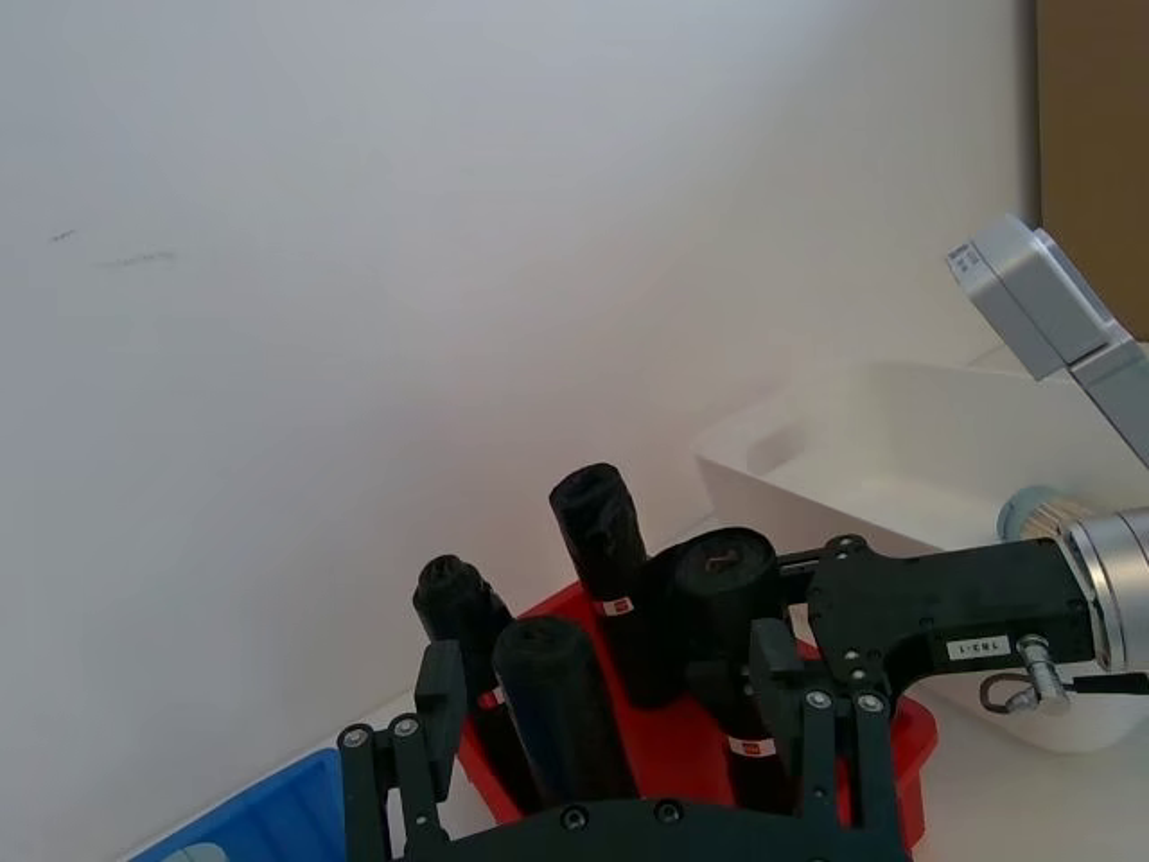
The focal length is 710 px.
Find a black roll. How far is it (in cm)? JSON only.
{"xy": [548, 668], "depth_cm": 27.3}
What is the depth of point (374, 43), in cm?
45.7
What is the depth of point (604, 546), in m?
0.395
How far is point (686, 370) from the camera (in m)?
0.620
